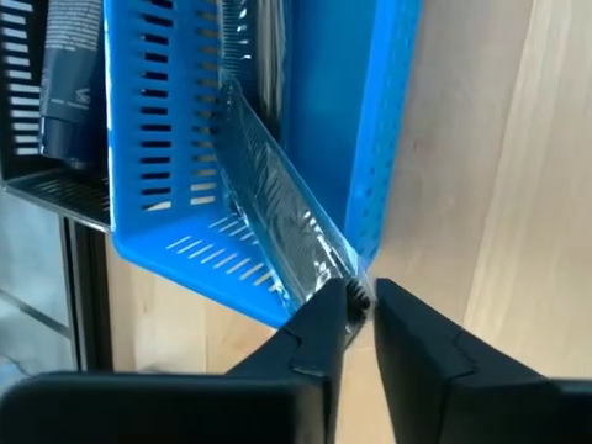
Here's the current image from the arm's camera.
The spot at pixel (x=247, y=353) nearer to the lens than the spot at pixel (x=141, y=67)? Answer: no
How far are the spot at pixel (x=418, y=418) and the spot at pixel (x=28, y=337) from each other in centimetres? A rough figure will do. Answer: Estimated: 289cm.
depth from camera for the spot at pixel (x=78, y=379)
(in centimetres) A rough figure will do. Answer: It's 4cm away.
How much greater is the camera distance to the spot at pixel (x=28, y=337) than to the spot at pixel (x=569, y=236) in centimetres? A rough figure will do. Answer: I'd say 227cm.
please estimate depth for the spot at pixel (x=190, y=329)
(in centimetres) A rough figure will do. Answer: I'd say 25cm.
